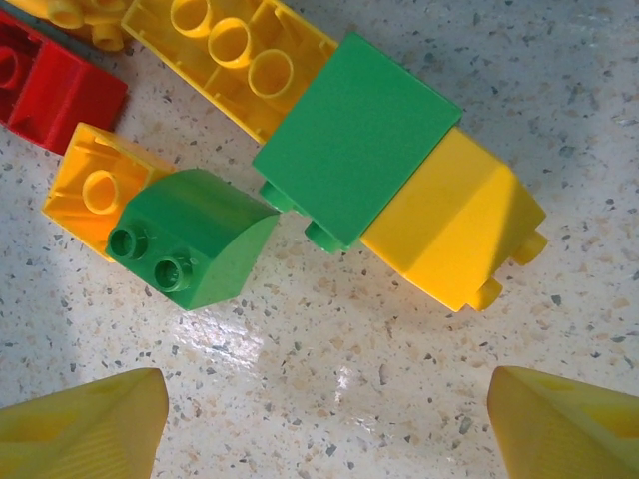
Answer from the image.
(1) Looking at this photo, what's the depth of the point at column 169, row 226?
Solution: 4.2 inches
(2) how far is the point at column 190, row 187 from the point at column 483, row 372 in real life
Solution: 3.9 inches
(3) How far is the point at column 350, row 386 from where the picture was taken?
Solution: 4.7 inches
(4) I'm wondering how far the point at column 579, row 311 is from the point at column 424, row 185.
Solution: 2.3 inches
